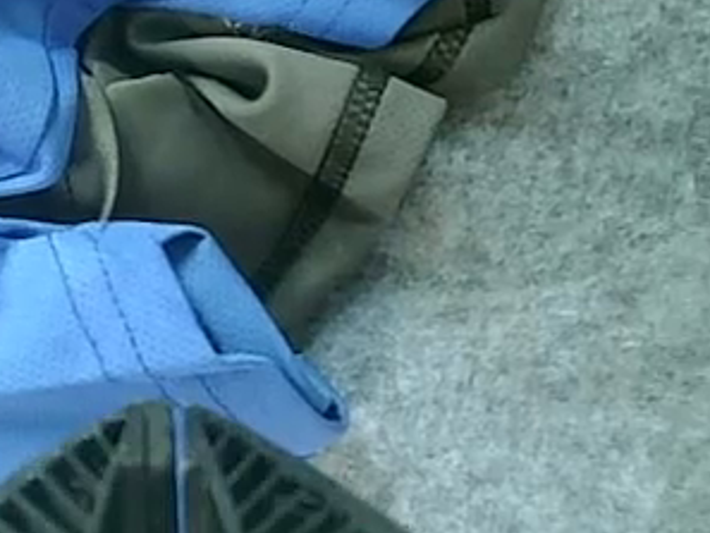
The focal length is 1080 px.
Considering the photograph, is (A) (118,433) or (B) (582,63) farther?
(B) (582,63)

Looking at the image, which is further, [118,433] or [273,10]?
[273,10]

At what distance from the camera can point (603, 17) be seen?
23.0 cm

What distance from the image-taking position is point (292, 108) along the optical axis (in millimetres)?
201

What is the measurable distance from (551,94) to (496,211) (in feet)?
0.088

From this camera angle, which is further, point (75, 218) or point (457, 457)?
point (457, 457)

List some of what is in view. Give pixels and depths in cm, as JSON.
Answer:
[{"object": "dark grey shirt", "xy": [264, 146], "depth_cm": 21.2}]

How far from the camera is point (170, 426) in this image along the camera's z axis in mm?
130

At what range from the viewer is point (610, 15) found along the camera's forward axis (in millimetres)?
230

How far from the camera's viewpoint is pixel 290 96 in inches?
7.88

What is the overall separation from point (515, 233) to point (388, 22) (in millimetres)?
56

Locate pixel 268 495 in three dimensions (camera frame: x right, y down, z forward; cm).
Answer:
(-0.9, 2.4, 11.3)

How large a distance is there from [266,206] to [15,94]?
61 mm

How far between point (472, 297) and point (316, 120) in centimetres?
5.8

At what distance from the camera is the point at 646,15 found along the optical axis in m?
0.230

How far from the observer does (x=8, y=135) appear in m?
0.175

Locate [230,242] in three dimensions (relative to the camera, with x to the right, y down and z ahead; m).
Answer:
(-0.025, -0.005, 0.216)

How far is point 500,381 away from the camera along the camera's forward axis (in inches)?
9.37
